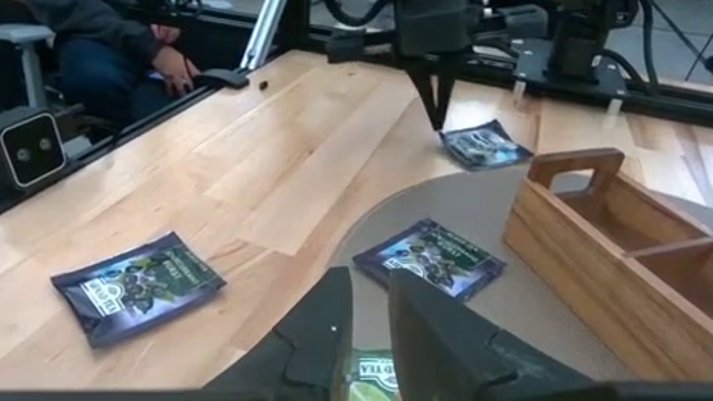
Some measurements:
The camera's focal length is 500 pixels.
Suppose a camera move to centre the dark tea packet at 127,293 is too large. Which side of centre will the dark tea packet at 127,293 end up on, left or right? right
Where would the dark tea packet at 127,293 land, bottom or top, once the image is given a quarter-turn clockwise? top
